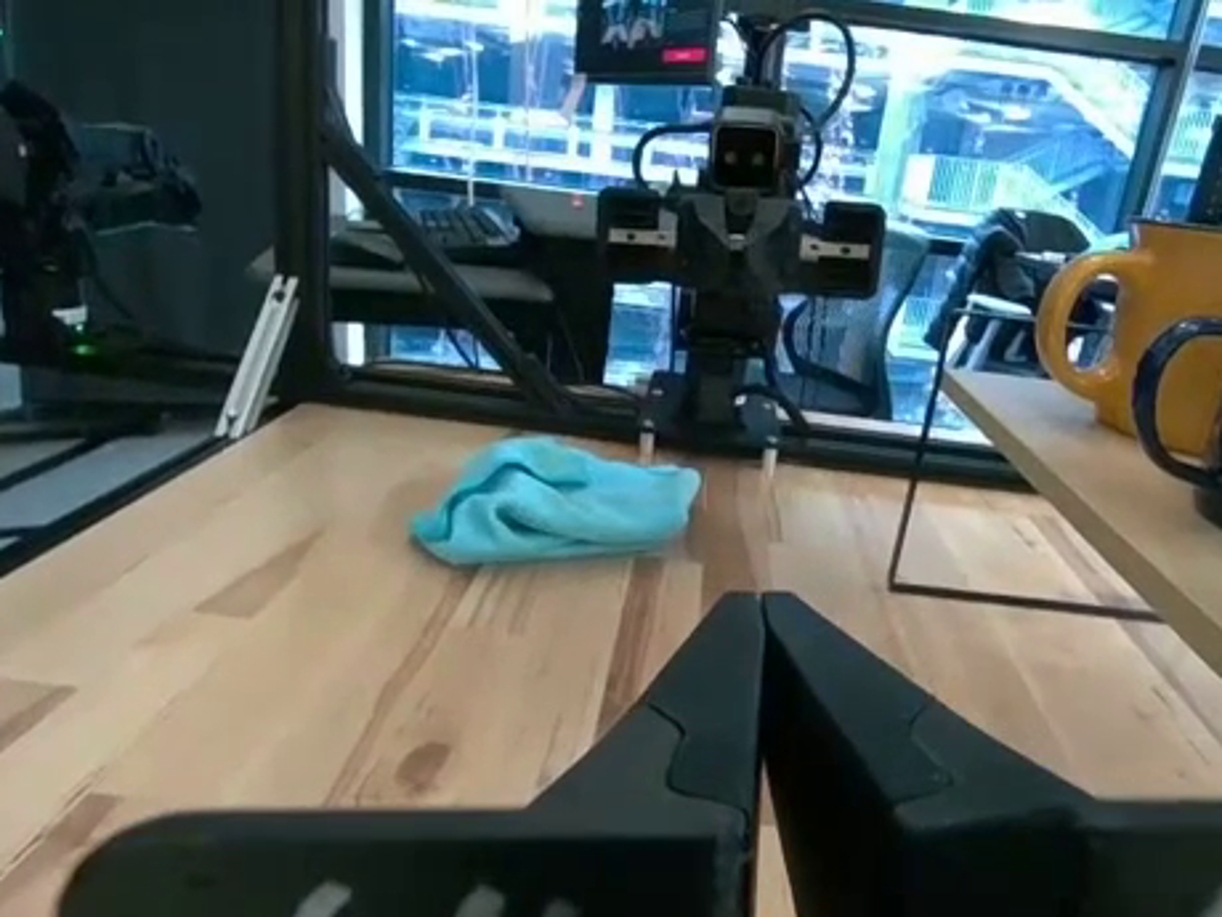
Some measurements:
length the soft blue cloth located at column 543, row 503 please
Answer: approx. 17.2 centimetres
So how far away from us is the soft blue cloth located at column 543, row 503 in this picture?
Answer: approx. 52.6 centimetres
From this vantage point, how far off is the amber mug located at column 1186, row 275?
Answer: approx. 36.7 centimetres
